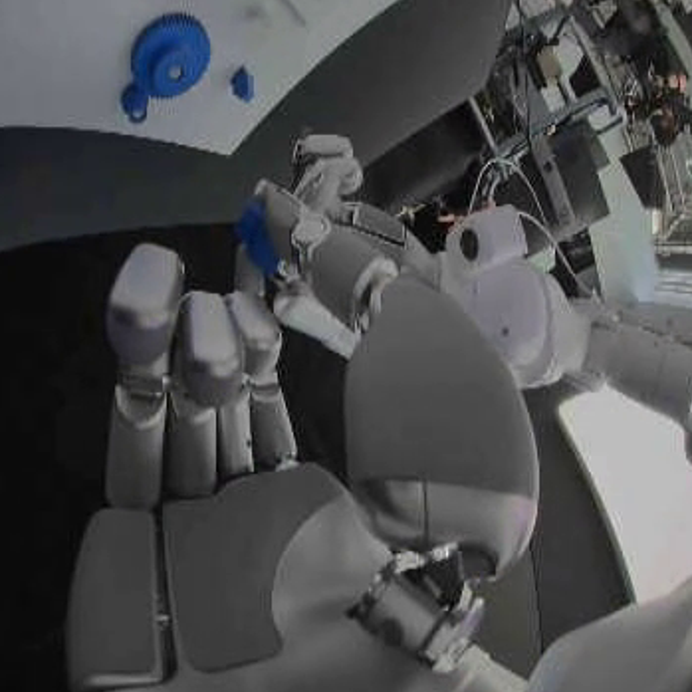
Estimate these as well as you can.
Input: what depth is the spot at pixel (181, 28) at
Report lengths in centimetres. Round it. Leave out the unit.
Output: 10
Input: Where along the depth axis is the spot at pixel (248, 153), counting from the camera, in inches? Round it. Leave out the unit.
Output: 12
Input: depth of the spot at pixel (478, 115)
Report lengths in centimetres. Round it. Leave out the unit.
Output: 92
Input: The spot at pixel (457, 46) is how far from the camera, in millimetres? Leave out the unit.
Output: 287
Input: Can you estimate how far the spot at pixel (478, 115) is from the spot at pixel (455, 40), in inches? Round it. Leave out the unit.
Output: 35
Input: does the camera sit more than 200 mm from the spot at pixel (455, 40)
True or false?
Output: true
